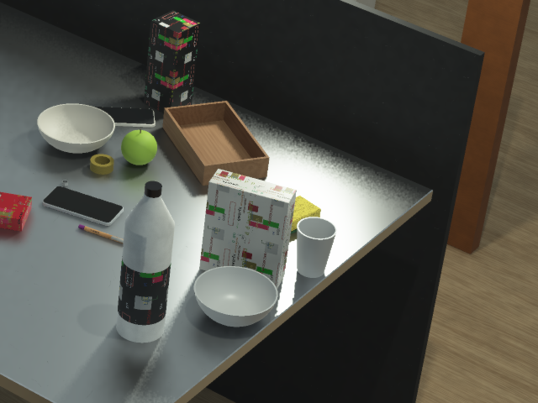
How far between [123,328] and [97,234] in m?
0.327

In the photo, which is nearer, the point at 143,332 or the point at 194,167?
the point at 143,332

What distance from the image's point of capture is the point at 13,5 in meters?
4.565

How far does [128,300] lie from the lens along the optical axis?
3381 millimetres

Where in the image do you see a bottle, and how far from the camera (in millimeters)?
(145, 268), 3332 millimeters

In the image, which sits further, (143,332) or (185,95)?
(185,95)

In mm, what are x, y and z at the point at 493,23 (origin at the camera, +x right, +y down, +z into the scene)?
(593, -473, 5011)

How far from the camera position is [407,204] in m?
3.914

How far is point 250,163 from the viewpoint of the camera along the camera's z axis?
3.904 metres

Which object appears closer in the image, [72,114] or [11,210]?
[11,210]

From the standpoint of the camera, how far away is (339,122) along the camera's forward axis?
13.626 ft

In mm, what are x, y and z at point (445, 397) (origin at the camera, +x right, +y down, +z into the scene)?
(450, 499, 4812)

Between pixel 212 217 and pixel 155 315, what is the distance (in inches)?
10.28

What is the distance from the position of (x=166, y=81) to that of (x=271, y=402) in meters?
0.965

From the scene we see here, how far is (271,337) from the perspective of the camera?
4537 millimetres

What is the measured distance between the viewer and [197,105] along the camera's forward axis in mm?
4062

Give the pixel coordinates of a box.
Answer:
(171, 61)

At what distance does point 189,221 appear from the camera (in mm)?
3771

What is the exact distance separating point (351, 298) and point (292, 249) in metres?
0.645
